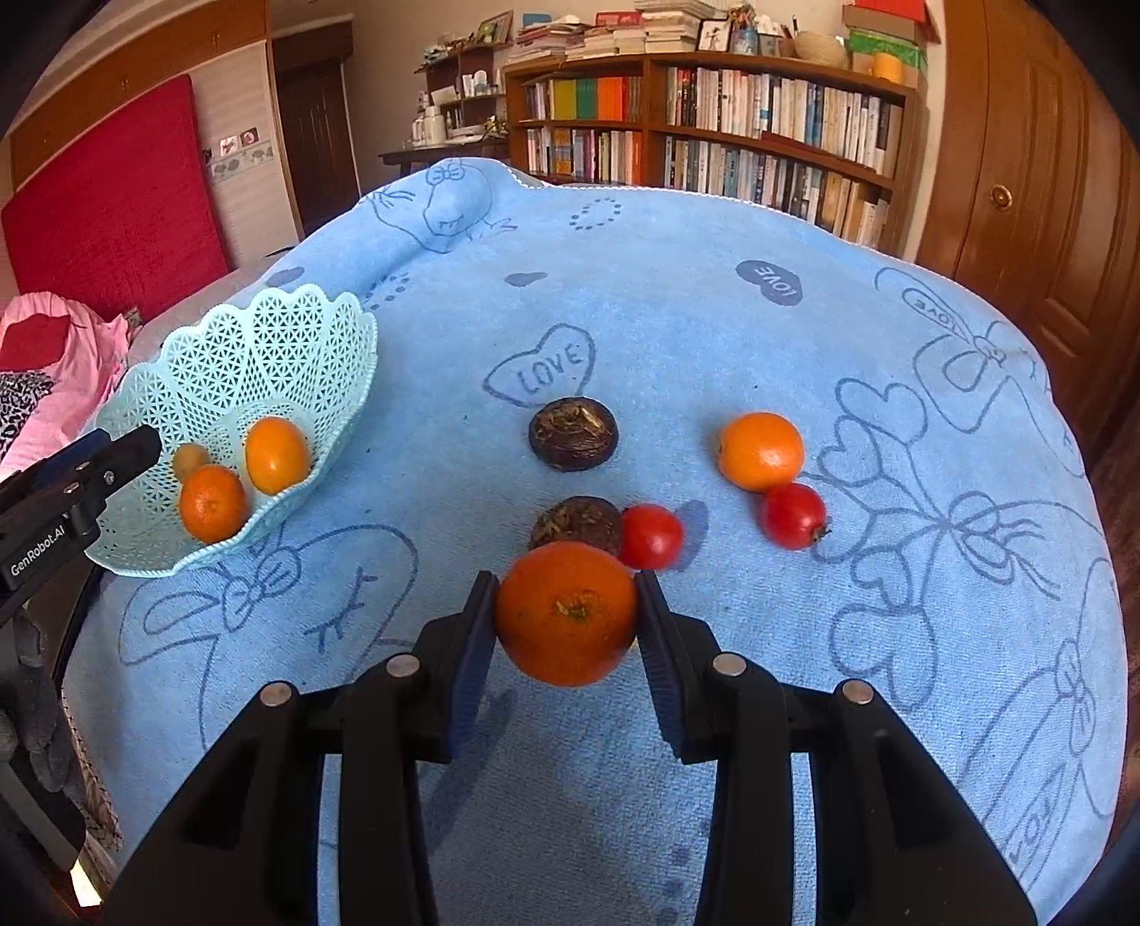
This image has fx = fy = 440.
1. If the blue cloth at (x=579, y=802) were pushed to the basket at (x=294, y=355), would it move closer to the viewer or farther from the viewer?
farther
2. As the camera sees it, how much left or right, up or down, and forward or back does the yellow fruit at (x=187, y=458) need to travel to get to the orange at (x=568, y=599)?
right 222 mm, then down 37 mm, then back 85 mm
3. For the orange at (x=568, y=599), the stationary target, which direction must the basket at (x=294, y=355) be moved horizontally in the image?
right
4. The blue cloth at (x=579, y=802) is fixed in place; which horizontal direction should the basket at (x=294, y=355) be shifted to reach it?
right
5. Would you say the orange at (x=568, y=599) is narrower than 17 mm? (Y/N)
N
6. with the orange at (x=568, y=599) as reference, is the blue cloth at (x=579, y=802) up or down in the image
down
